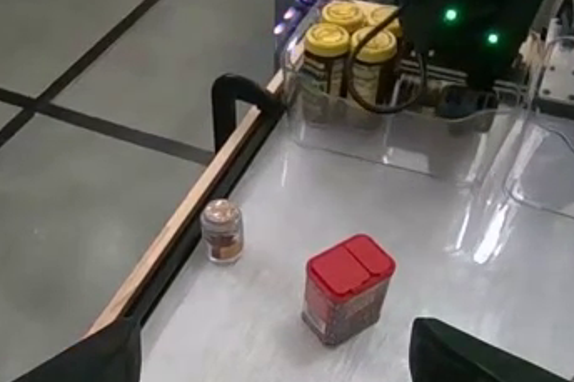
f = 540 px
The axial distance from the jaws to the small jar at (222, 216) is 0.398 meters.
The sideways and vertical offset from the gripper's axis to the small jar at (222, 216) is 0.021 meters to the left and 0.089 meters down.
